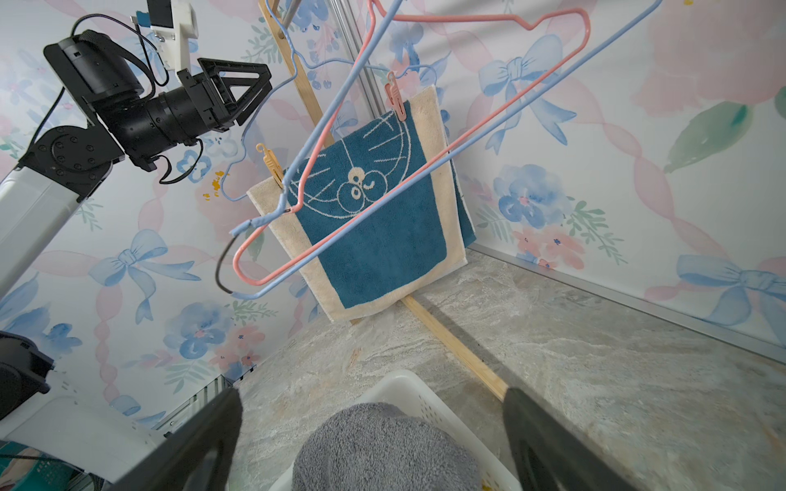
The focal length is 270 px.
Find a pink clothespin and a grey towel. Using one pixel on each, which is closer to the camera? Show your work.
Pink clothespin: at (399, 104), depth ≈ 42.8 cm
Grey towel: at (375, 449), depth ≈ 28.3 cm
Compare the depths: 28.3 < 42.8
Closer: grey towel
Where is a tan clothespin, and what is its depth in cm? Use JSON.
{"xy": [271, 161], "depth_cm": 46.3}
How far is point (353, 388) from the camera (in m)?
0.55
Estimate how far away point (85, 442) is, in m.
0.35
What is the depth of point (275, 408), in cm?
59.0
